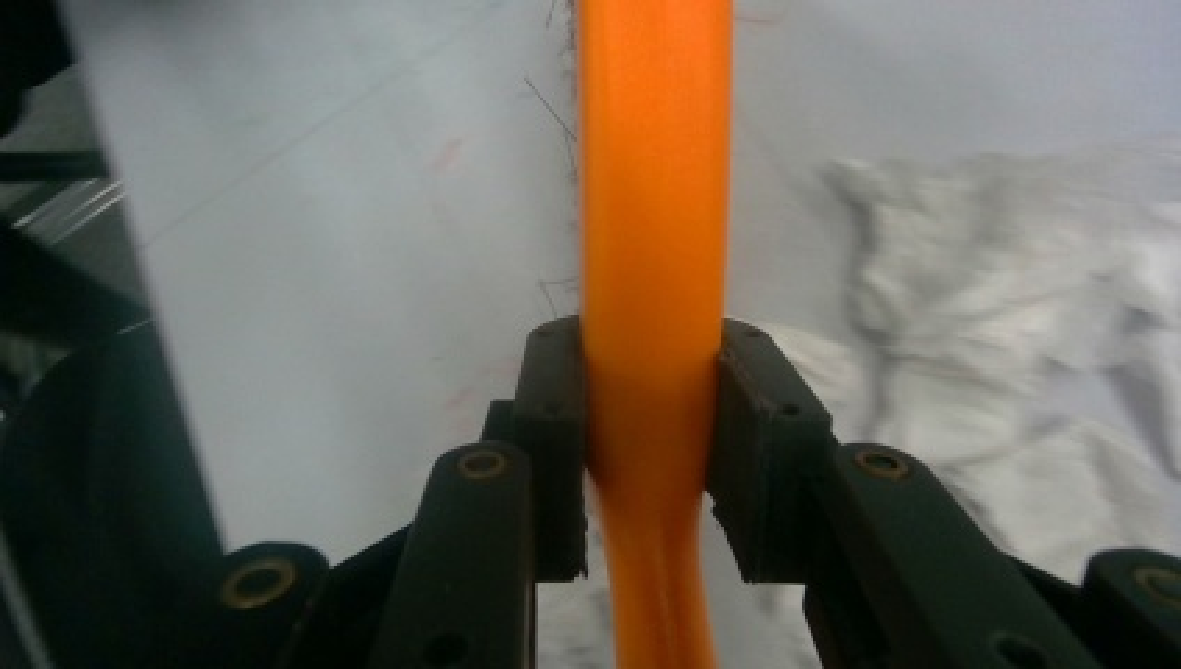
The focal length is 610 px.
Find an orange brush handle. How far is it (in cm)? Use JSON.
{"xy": [653, 43], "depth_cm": 8.1}
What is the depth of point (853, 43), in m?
0.172
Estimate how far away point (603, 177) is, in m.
0.085
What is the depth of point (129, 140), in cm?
23.0
